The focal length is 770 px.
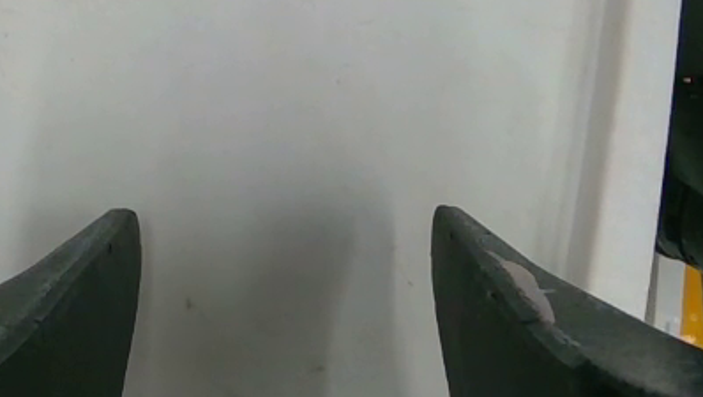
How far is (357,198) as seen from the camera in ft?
0.548

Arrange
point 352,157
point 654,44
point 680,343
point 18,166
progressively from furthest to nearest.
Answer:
1. point 654,44
2. point 352,157
3. point 18,166
4. point 680,343

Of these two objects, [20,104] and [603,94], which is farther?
[603,94]

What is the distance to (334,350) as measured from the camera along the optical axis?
161mm

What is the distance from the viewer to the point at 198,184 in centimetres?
15.9

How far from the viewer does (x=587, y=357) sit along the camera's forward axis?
3.19 inches

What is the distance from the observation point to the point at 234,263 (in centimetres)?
15.8

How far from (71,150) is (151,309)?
0.119ft

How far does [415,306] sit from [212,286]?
0.043 meters

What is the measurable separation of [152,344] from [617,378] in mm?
100

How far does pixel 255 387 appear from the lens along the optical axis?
0.155 meters

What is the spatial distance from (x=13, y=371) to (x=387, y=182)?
10.3cm

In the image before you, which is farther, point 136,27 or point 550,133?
point 550,133

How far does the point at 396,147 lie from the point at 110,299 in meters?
0.076

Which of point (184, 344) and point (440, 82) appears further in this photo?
point (440, 82)

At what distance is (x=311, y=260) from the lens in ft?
0.532

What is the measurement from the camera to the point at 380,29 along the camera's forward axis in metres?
0.179

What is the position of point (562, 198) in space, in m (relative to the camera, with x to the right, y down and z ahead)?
(0.049, 0.000, 0.183)

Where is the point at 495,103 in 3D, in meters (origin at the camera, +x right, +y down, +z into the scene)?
(0.034, -0.023, 0.184)

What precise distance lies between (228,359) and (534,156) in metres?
0.085

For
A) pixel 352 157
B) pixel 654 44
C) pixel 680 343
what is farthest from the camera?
pixel 654 44

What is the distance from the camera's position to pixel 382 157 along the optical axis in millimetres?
171

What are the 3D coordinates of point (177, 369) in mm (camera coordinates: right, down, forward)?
(-34, 33, 150)
